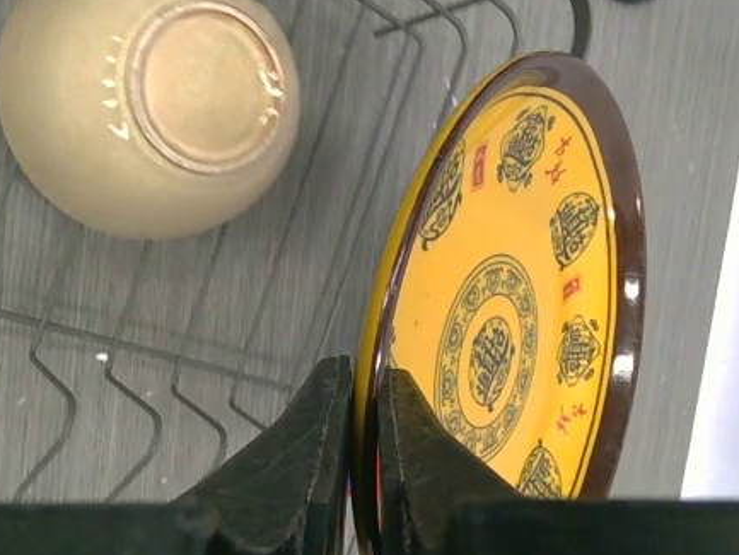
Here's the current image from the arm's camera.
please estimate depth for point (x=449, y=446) ~97 mm.
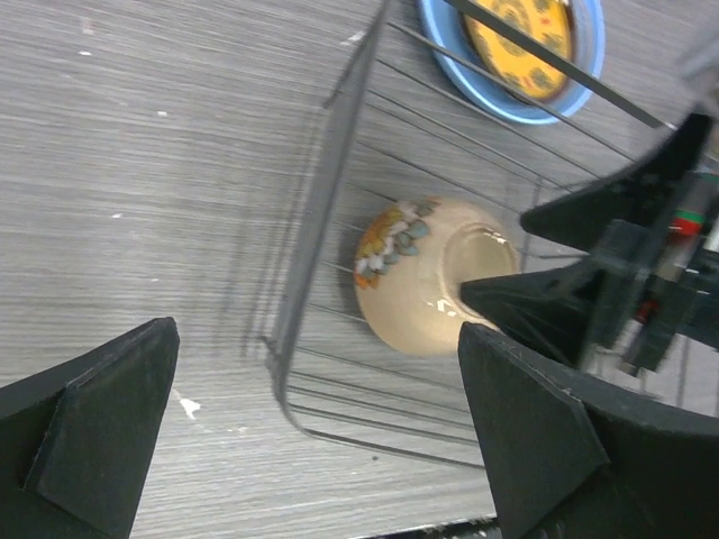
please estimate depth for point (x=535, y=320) ~244 mm.
